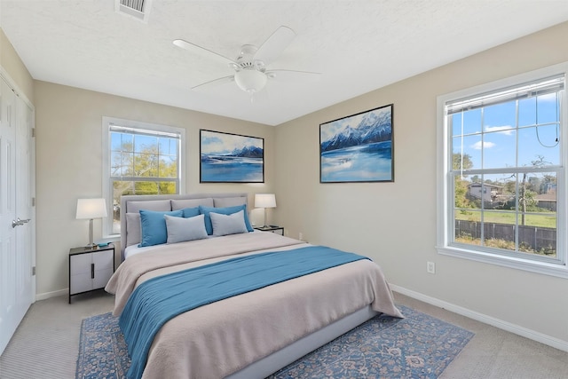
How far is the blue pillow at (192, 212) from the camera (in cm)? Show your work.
Edges: (182, 213), (199, 211)
Physical span ~ 24.3 cm
Span in pixels = sqrt((199 - 182)**2 + (213 - 211)**2) = 17 px
Focal length ~ 260 px
Depth = focal length * physical span / span in pixels = 260 * 24.3 / 17 = 371.6 cm
